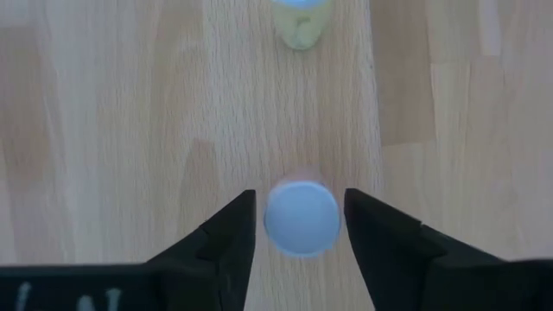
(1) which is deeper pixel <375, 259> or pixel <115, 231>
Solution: pixel <115, 231>
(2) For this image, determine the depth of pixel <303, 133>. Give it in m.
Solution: 0.156
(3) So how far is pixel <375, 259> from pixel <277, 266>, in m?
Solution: 0.088
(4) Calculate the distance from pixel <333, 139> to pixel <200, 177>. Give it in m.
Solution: 0.079
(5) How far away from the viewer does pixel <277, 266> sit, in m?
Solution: 0.159
